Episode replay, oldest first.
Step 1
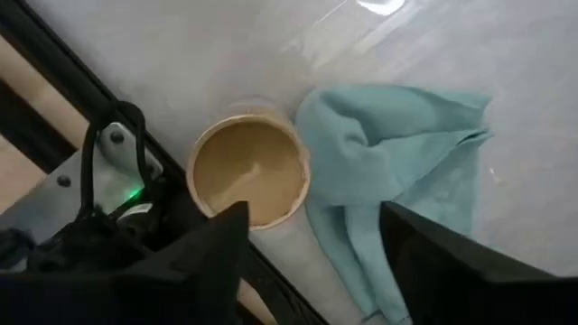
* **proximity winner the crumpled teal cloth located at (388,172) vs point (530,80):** the crumpled teal cloth located at (388,172)
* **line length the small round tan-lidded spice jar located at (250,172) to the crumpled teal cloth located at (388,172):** 0.11 meters
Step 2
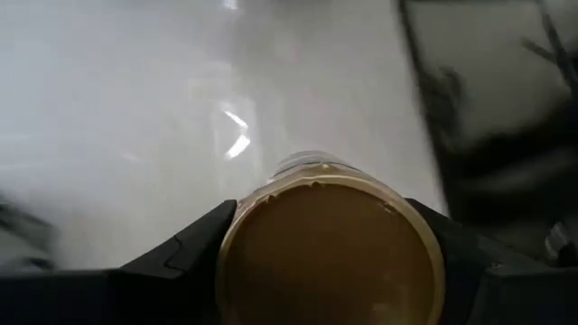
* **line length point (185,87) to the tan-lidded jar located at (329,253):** 0.34 meters
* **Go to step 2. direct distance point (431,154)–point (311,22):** 0.24 meters
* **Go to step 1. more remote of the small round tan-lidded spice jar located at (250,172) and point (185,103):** point (185,103)
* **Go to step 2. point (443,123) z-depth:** 0.40 meters
